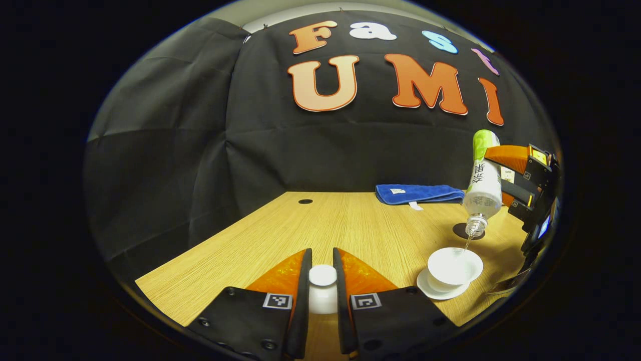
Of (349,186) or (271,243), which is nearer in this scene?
(271,243)

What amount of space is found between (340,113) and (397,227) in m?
0.539

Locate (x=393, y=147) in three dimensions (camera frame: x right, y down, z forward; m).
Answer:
(0.303, -0.169, 0.600)

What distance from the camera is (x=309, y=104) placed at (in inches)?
24.14

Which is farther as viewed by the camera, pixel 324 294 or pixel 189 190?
pixel 189 190

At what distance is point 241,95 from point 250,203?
24.97 inches

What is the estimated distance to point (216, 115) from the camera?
1.788ft

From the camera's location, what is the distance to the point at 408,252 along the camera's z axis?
26.1 cm

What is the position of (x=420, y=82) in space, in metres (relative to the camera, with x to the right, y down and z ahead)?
(0.418, -0.482, 0.441)

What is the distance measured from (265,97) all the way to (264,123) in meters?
0.148

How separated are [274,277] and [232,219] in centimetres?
75.1

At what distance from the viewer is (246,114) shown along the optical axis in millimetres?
631

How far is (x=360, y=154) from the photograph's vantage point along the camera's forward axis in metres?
0.655

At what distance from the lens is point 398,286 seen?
0.174 meters

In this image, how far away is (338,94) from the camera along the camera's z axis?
0.578 metres

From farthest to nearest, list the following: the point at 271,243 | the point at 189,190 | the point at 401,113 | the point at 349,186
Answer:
the point at 349,186
the point at 401,113
the point at 189,190
the point at 271,243

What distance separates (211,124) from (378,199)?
808 millimetres

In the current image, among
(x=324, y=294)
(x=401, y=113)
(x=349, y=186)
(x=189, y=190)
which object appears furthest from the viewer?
(x=349, y=186)

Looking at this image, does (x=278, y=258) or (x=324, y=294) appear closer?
(x=324, y=294)

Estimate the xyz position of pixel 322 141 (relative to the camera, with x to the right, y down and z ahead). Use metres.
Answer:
(0.008, -0.206, 0.671)

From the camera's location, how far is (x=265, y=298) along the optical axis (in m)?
0.060

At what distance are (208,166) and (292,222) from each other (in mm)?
459

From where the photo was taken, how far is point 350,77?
21.15 inches
